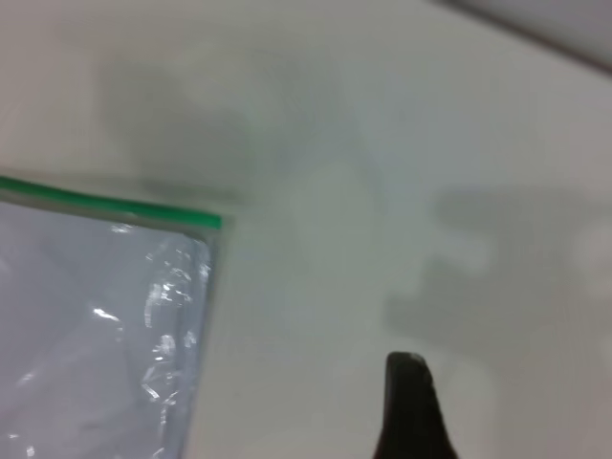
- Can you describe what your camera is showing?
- A shiny, clear plastic bag with a green strip along its top edge lies on a pale grey surface, with a dark, blurry tip at the bottom and soft shadows to the right.
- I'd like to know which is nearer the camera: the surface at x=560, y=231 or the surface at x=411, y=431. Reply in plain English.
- The nearer one is the surface at x=411, y=431.
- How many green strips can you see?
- I can see one green strip.
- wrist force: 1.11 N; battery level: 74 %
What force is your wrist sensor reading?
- 1.11 N
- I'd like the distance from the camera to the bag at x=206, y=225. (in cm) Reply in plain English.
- Maybe 41.7 centimetres.
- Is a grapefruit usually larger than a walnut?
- Yes, a grapefruit is usually much larger than a walnut.
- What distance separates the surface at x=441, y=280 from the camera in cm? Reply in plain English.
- 39.6 centimetres or so.
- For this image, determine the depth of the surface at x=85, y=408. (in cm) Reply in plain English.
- It's 43.7 centimetres away.
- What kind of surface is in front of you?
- A plain, light grey surface
